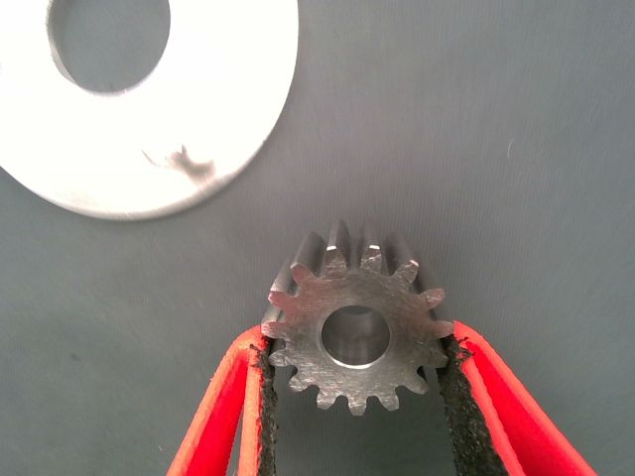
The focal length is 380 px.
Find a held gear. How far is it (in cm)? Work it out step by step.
Location: (354, 328)
Edges: (298, 251), (402, 385)
Apparent size = sqrt((402 - 298)^2 + (385 - 251)^2) = 170 px
Actual size: about 3.8 cm
Depth = focal length * actual size / apparent size = 380 * 3.8 / 170 = 8.5 cm
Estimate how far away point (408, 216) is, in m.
0.14
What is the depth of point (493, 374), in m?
0.07
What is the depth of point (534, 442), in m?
0.06
